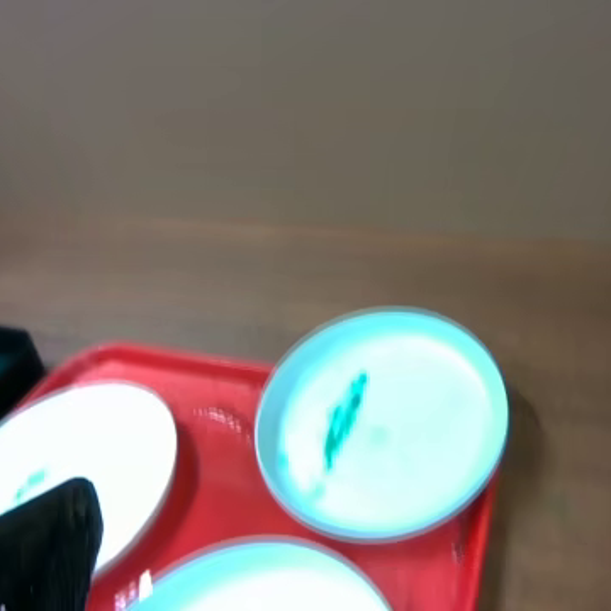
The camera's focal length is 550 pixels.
tcp to the red tray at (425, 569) along the approach axis, how far
(in cm) Answer: 16.6
In the wrist cam view, is the red tray up or down from where the gripper points, and by how much? (in cm) Positive means up. Answer: -21.6
What direction, left or right, puts the gripper in line with the red tray? Answer: right
